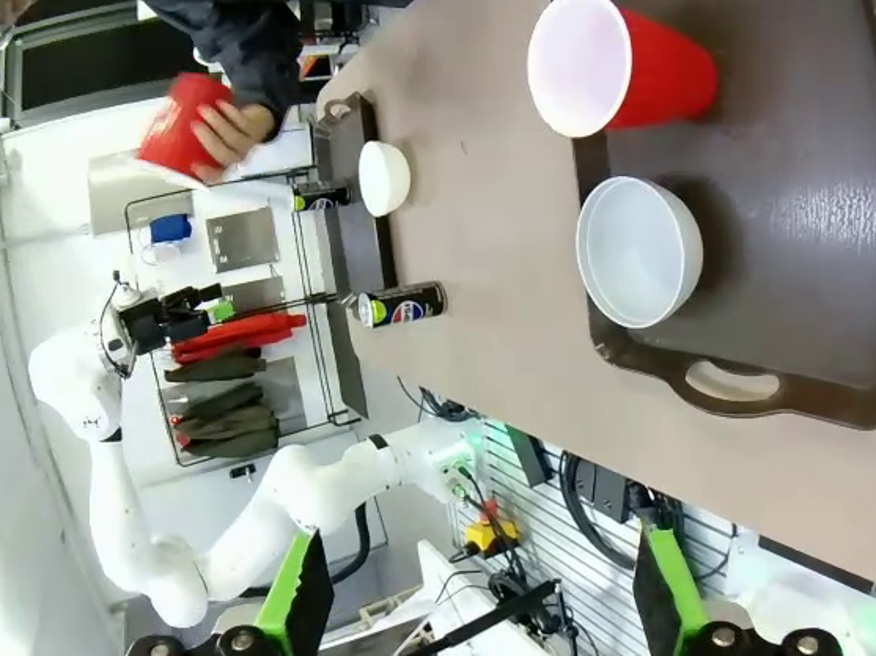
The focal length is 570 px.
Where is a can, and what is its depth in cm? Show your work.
Location: (412, 302)
Edges: (357, 312), (444, 297)
Span in the image = sqrt((444 - 357)**2 + (312 - 297)**2) = 88 px
Actual span ~ 12.5 cm
Distance from the camera = focal length * actual span / span in the image = 570 * 12.5 / 88 = 81.0 cm
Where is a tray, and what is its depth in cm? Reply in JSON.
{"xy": [790, 173], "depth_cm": 31.7}
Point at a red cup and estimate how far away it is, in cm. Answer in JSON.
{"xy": [604, 68], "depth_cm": 33.1}
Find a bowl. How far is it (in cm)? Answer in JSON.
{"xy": [636, 236], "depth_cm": 44.6}
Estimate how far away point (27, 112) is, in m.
2.905
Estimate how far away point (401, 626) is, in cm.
150.3
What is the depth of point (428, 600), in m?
1.366
